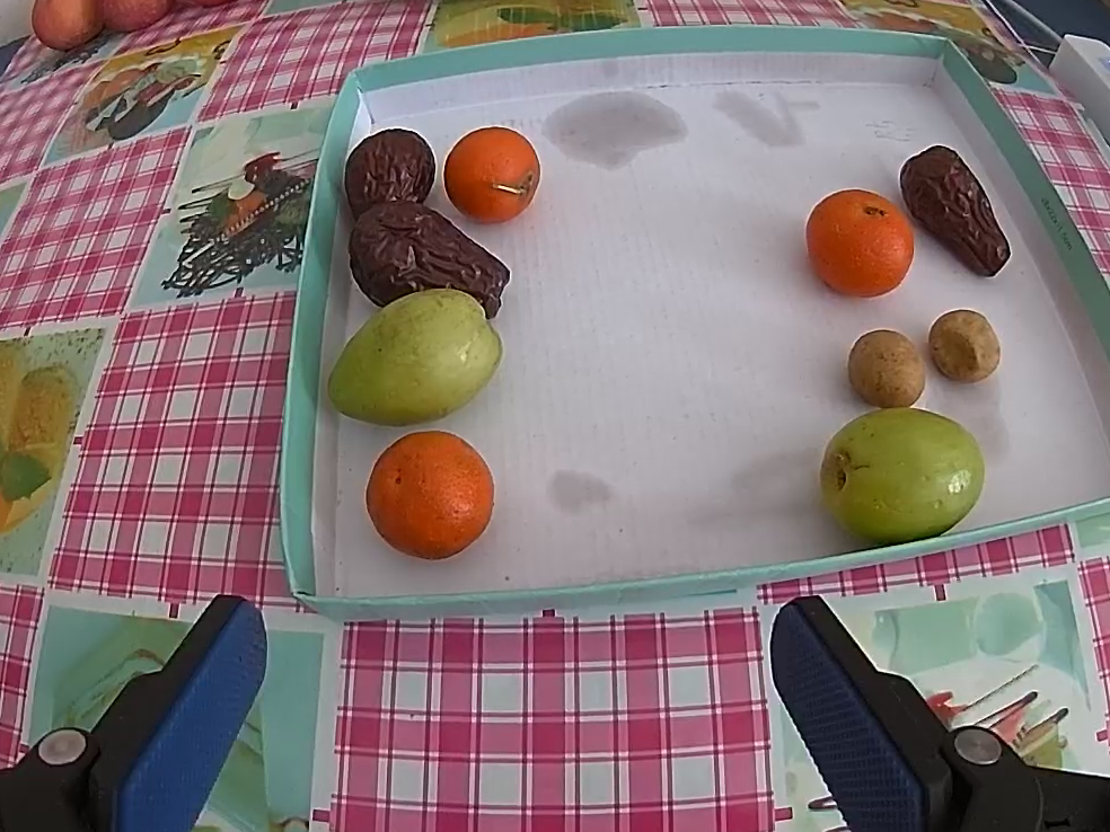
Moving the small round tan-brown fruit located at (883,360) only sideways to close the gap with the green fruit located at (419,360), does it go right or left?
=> left
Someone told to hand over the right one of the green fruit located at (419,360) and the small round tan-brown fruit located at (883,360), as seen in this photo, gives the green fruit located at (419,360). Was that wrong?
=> yes
